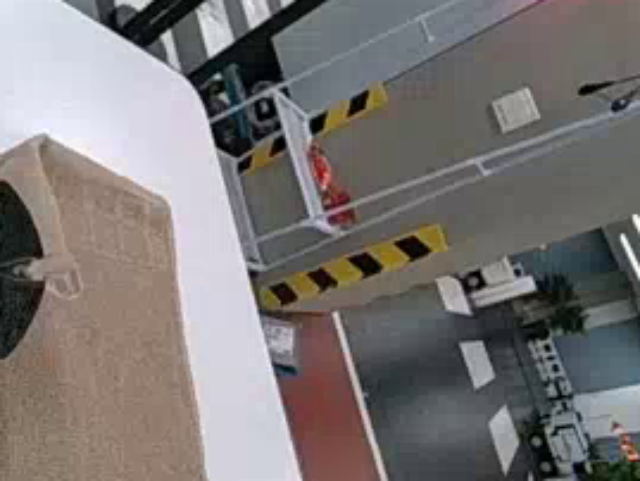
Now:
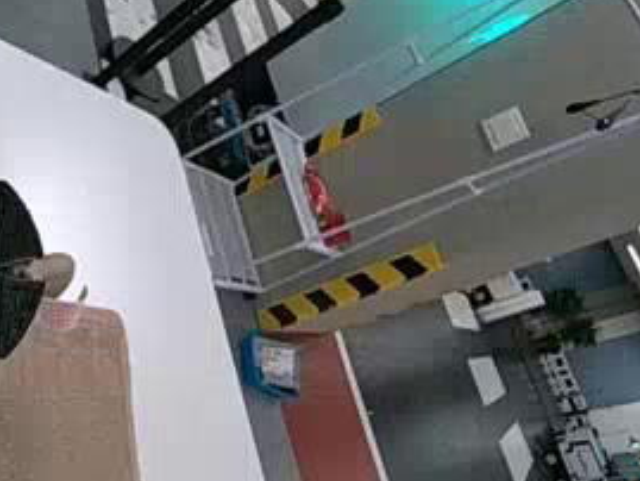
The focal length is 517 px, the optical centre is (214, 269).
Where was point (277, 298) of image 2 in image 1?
[278, 277]
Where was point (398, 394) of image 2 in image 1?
[394, 375]
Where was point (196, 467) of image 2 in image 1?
[230, 436]
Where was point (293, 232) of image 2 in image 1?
[298, 209]
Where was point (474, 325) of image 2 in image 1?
[467, 309]
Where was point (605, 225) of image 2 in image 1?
[602, 212]
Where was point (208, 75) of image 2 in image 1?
[211, 49]
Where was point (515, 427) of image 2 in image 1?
[503, 410]
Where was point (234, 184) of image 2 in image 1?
[237, 161]
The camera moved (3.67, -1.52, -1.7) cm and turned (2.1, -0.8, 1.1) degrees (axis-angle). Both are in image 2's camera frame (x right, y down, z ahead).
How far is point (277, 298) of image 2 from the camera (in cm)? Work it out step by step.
Match in image 1: (278, 277)
Lens distortion: small
Corrected for the turn = (278, 277) rotated by (-2.1, 0.8, -1.1) degrees = (286, 295)
Shift in x = 286 - 277 = 9 px, too small to triangulate
Depth by eye ≈ 221.9 cm
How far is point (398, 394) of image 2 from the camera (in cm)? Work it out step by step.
Match in image 1: (394, 375)
Lens distortion: small
Corrected for the turn = (394, 375) rotated by (-2.1, 0.8, -1.1) degrees = (406, 392)
Shift in x = 406 - 398 = 8 px, too small to triangulate
Depth by eye ≈ 354.3 cm
